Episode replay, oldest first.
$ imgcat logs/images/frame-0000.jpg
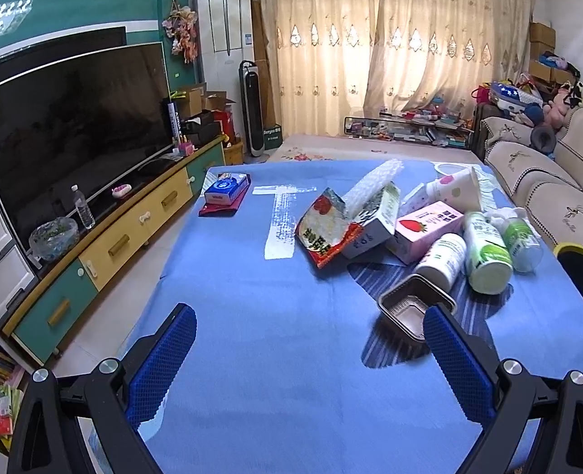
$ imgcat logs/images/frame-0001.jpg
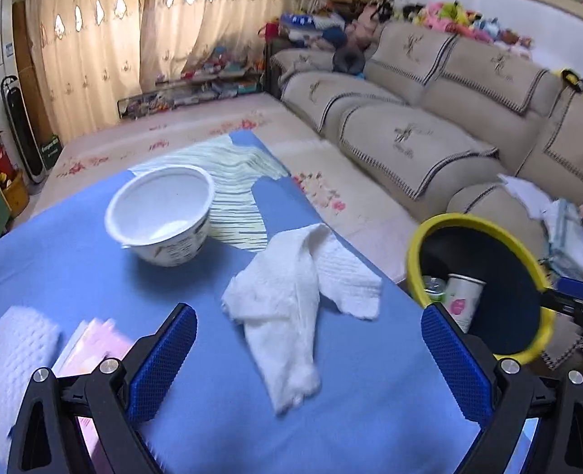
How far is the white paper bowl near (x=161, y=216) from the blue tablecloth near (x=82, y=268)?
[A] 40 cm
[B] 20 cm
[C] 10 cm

[C]

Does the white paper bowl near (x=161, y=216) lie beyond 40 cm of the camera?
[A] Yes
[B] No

[B]

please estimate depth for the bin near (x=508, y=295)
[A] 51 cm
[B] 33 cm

[B]

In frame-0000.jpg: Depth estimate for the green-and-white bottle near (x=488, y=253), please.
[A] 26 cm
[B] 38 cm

[A]

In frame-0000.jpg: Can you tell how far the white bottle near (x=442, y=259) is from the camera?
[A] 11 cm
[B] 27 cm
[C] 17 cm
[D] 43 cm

[B]

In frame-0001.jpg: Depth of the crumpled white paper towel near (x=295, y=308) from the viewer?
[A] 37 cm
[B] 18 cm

[B]

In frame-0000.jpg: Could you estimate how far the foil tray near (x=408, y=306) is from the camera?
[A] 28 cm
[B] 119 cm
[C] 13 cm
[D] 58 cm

[A]

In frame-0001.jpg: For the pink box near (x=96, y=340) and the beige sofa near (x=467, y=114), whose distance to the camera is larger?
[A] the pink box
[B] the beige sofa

[B]

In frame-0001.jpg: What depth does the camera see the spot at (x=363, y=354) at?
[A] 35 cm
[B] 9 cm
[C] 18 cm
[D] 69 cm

[C]

